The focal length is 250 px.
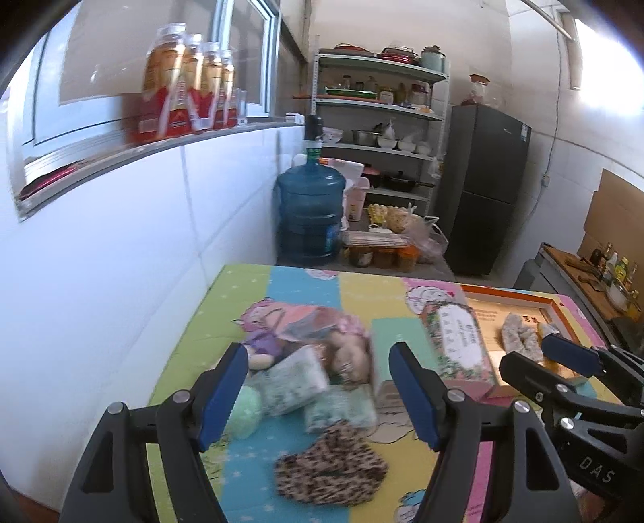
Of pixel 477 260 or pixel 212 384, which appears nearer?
pixel 212 384

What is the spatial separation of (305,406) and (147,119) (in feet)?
1.336

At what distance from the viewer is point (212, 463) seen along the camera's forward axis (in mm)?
191

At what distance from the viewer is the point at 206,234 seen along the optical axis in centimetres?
40.8

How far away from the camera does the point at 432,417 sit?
67mm

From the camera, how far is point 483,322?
1.229ft

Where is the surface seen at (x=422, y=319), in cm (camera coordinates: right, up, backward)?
(15.2, -5.6, -34.0)

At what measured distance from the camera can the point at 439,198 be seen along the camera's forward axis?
6.504ft

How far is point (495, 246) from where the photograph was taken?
1.764 m

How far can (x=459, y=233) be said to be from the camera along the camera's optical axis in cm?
176.4

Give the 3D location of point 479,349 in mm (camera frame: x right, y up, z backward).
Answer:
(203, -87, -258)

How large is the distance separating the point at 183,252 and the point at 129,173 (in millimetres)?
165

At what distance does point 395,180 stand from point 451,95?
41.74 inches

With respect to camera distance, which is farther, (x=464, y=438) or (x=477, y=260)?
(x=477, y=260)

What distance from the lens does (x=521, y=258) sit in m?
1.628

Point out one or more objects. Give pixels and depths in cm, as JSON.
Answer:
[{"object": "leopard-print cloth", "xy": [329, 471], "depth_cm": 18.6}]

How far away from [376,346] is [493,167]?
192.4 cm

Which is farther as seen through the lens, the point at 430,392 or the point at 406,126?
the point at 406,126
